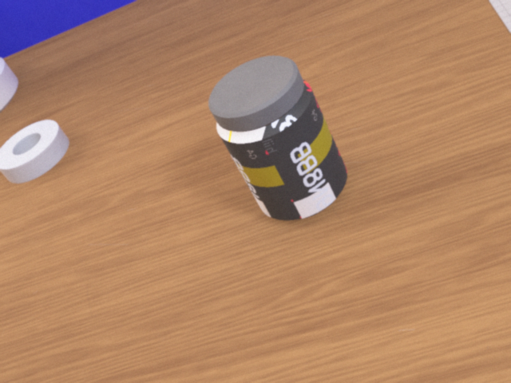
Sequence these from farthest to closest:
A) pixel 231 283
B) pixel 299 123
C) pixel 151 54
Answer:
pixel 151 54
pixel 231 283
pixel 299 123

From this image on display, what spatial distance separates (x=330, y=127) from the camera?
54.1 cm

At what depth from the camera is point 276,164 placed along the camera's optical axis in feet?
1.45

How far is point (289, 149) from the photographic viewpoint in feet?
1.43

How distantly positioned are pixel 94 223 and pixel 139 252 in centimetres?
7.1

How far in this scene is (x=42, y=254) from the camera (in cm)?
57.5

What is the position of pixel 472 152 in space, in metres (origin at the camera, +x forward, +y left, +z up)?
(0.459, -0.140, 0.025)

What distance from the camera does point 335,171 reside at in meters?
0.47

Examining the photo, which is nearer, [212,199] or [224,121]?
[224,121]

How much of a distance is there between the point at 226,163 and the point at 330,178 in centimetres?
12.3

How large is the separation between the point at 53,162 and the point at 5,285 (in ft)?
0.49

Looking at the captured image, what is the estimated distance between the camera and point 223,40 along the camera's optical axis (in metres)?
0.72

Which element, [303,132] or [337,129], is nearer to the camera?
[303,132]

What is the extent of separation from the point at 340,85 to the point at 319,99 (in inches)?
0.81

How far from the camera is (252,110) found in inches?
16.49

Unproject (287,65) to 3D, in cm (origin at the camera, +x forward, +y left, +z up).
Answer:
(43.8, -1.9, 7.8)

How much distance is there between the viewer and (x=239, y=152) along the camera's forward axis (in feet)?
1.46
